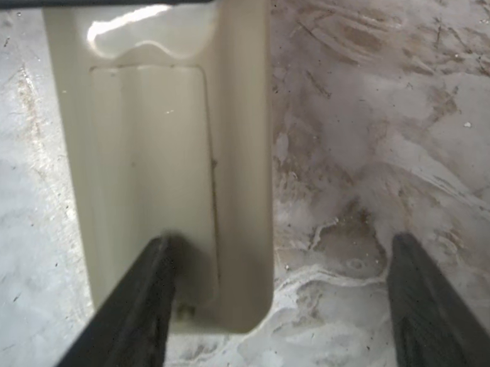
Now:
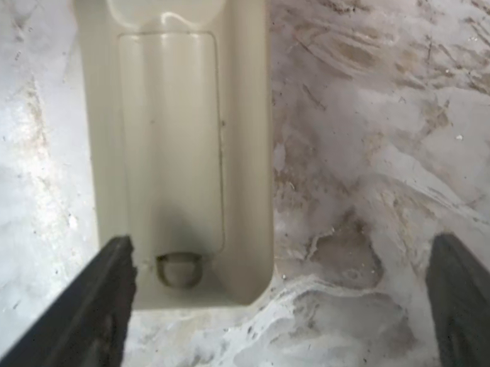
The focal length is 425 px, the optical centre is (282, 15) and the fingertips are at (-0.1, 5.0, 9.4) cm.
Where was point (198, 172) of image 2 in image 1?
[188, 217]
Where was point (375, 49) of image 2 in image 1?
[382, 33]
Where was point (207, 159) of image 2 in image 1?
[198, 204]
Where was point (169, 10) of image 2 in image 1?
[150, 39]
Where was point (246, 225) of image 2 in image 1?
[243, 259]
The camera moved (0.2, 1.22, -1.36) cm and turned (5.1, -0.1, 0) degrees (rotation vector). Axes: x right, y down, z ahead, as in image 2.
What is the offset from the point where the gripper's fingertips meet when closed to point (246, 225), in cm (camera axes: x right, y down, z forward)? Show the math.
In image 1: (243, 259)
Lens distortion: small
Corrected for the turn = (243, 259) rotated by (-5.1, 0.1, 0) degrees = (242, 312)
Shift in y = 312 - 225 = 87 px
Pixels from centre = 312 - 15 = 297 px
Depth = (focal length * move down - pixels from centre * move ahead) / shift = (425 * 1.22 - 297 * (-1.36)) / 87 = (518.5 - (-403.92)) / 87 = 922.42 / 87 = 10.6 cm
Right of the camera: about -0.9 cm
Down from the camera: about 4.9 cm
From the fingertips = (right, down, depth) - fingertips = (-0.9, 4.9, 10.6) - (-0.1, 5.0, 9.4) = (-0.8, -0.1, 1.2) cm
Between the fingers? maybe
